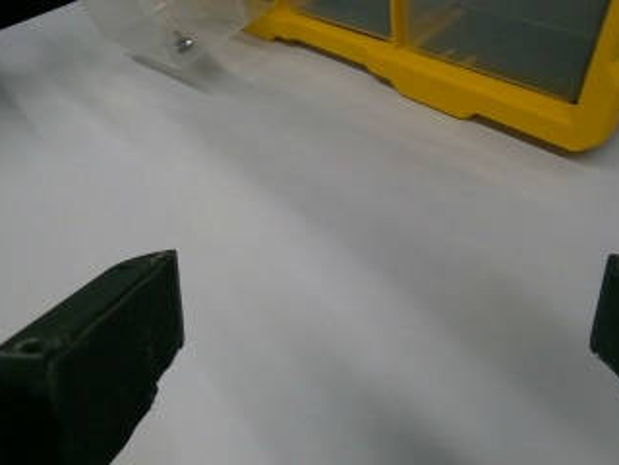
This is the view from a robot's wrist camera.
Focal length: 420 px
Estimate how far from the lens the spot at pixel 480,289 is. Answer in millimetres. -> 175 mm
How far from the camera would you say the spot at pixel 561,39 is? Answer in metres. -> 0.189 m
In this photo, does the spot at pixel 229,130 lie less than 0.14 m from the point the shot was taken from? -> No
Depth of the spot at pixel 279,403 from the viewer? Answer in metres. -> 0.163 m
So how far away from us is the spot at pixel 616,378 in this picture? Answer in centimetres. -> 14.2 cm
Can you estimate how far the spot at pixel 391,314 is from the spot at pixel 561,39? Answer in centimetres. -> 15.3 cm
